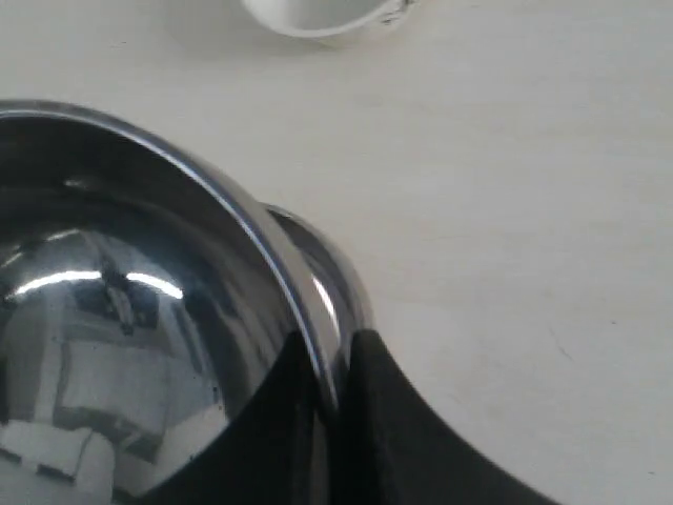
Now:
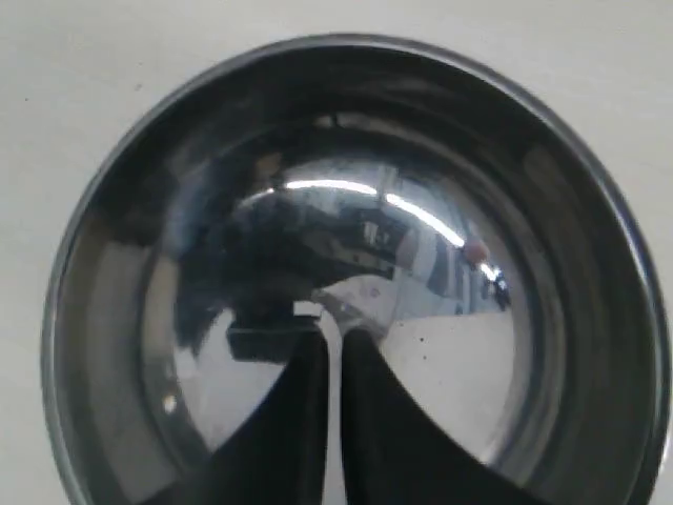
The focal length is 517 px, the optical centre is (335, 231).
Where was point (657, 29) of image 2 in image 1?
[388, 146]
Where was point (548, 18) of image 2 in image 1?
[333, 152]
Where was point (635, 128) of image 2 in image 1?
[387, 203]
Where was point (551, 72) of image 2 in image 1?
[340, 181]
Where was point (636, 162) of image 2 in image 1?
[391, 221]
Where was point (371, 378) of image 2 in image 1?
on the gripper
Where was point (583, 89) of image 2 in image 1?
[357, 187]
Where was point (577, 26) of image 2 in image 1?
[348, 153]
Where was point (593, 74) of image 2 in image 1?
[361, 177]
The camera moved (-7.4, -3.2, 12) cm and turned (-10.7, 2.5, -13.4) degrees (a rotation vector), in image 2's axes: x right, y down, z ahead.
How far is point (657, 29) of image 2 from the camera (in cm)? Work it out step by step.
Match in image 1: (388, 146)
Lens distortion: small
Without the rotation = (388, 146) rotated by (10.7, -2.5, 13.4) degrees = (398, 57)
Parallax in x = 398 - 657 = -259 px
Pixels from centre = 398 - 335 = 63 px
Depth = (focal length × move right - pixels from centre × move ahead) / parallax = (517 × (-7.4) - 63 × 12) / (-259) = (-3825.8 - 756) / (-259) = -4581.8 / (-259) = 17.7 cm
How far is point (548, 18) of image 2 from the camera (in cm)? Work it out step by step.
Match in image 1: (333, 152)
Lens distortion: small
Without the rotation = (333, 152) rotated by (10.7, -2.5, 13.4) degrees = (341, 49)
Parallax in x = 341 - 548 = -207 px
Pixels from centre = 341 - 335 = 6 px
Depth = (focal length × move right - pixels from centre × move ahead) / parallax = (517 × (-7.4) - 6 × 12) / (-207) = (-3825.8 - 72) / (-207) = -3897.8 / (-207) = 18.8 cm
